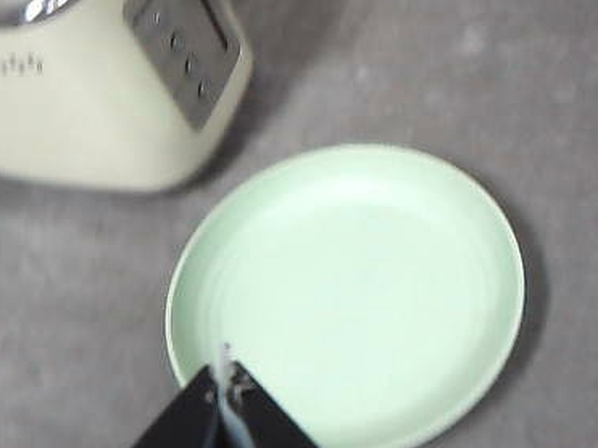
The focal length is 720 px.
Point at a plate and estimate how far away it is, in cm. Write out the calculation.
Position in the image: (357, 273)
Opposite edges: (206, 219), (502, 365)
Size in the image = √((502 - 206)² + (365 - 219)²) = 330 px
True size ≈ 19.3 cm
Depth = focal length × true size / size in the image = 720 × 19.3 / 330 = 42.1 cm
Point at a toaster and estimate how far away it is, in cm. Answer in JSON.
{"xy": [91, 71], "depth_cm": 40.6}
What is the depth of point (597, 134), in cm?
42.2
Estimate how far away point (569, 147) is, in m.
0.424
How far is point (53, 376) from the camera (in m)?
0.468
